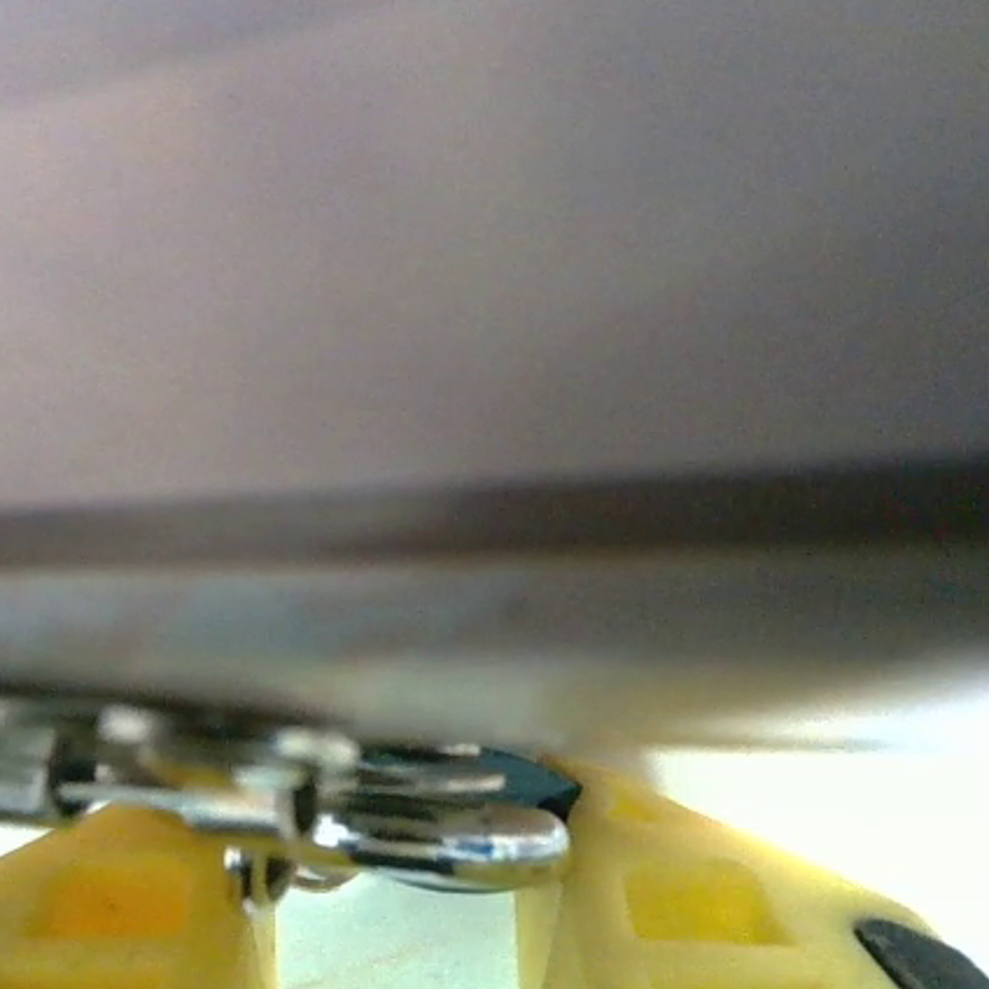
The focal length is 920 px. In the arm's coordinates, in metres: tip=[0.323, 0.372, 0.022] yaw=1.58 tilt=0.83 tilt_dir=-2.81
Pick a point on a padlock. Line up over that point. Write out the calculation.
Padlock: pixel (456, 815)
Going straight down, the gripper lands at: (405, 819)
Gap right in the image ~ 0.013 m
Gap up in the image ~ 0.001 m
Image right, in the arm's axes = (cos(yaw), sin(yaw)) = (cos(1.58), sin(1.58)) = (-0.009, 1.000)
Image up, in the arm's axes = (-sin(yaw), cos(yaw)) = (-1.000, -0.009)
Move = gap right * image right + gap up * image up = 0.013 * (-0.009, 1.000) + 0.001 * (-1.000, -0.009) = (-0.001, 0.013) m
New position = tip + move = (0.323, 0.372) + (-0.001, 0.013) = (0.322, 0.385) m
Distance to move = sqrt((-0.001)**2 + 0.013**2) = 0.013 m
Lined up already (within 0.02 m)? 0.013 < 0.02, so yes
